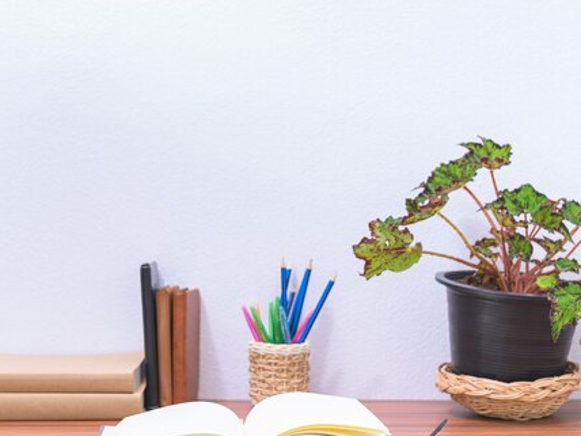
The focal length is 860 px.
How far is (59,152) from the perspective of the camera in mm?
1329

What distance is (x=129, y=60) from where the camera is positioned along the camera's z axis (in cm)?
133

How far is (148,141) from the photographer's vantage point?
133cm

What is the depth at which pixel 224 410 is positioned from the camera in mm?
1060

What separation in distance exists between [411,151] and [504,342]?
35cm

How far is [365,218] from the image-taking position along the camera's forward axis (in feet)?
4.36

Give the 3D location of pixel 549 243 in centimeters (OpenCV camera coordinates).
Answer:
(34, 3, 113)

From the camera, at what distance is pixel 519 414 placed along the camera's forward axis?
1157 mm

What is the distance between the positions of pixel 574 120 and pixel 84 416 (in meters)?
0.85

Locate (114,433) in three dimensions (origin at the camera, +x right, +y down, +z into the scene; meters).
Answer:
(-0.21, 0.25, 1.02)

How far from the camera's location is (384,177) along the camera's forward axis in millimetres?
1332

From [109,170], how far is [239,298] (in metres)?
0.28

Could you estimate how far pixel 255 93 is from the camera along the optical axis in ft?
4.36

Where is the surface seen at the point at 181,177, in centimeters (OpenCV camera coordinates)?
(-17, -6, 133)

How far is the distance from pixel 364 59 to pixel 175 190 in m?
0.35

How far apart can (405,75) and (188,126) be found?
344 mm

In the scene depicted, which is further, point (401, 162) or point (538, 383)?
point (401, 162)

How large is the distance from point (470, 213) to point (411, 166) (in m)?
0.12

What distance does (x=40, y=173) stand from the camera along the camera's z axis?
52.3 inches

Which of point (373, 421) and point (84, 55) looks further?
point (84, 55)
